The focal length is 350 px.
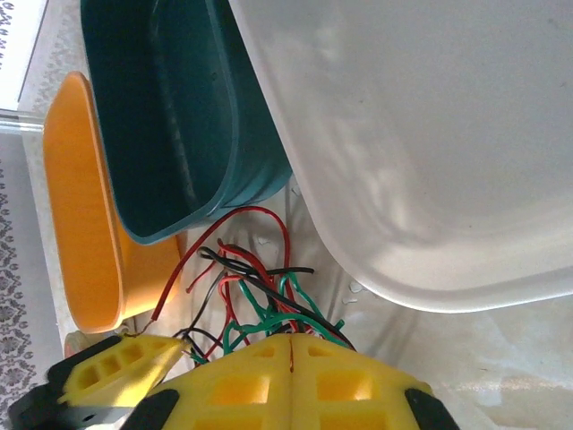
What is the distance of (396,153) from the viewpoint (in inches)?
7.14

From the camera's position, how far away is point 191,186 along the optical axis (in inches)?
12.29

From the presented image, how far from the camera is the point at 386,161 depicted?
7.08 inches

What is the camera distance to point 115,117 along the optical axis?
0.961ft

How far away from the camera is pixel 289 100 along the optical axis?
151 millimetres

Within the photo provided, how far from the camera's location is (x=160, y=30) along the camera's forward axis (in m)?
0.33

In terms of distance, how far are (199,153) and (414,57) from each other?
0.628 feet

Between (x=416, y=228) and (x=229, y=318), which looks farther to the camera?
(x=229, y=318)

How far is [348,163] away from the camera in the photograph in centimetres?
16.1

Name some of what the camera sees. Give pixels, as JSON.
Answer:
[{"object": "cables", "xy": [260, 287]}]

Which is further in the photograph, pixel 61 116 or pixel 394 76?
pixel 61 116

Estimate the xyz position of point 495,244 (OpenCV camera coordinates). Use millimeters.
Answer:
(93, 11, 156)

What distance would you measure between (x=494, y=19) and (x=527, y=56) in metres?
0.02

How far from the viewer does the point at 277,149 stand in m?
0.21

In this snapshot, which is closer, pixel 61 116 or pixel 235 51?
pixel 235 51

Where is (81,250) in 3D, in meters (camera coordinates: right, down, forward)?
(-0.242, 0.037, 0.413)

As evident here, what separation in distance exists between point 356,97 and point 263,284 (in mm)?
118

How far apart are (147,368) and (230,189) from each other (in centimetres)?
11.6
